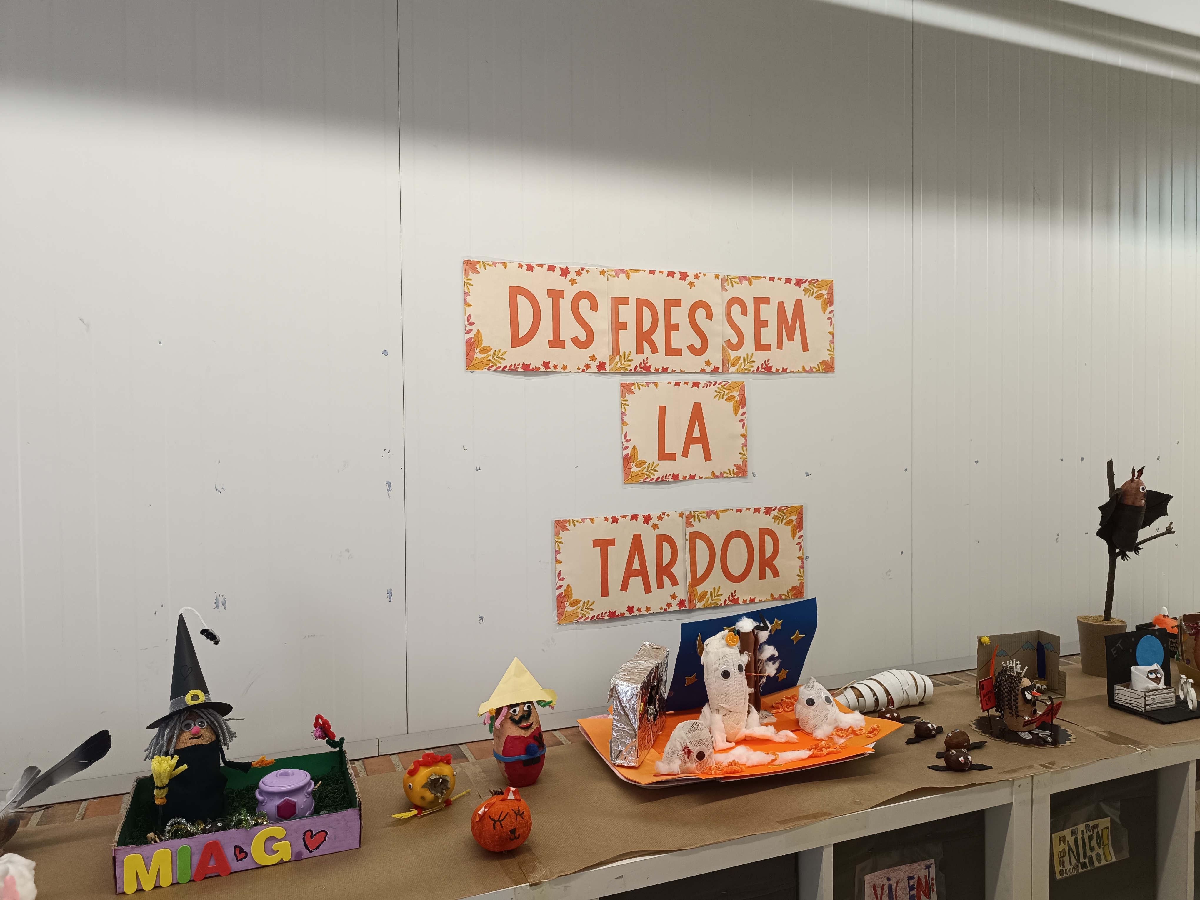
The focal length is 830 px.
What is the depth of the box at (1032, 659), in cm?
167.5
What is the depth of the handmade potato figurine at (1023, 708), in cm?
148.9
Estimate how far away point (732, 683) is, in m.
1.357
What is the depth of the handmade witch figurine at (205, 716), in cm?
113.8
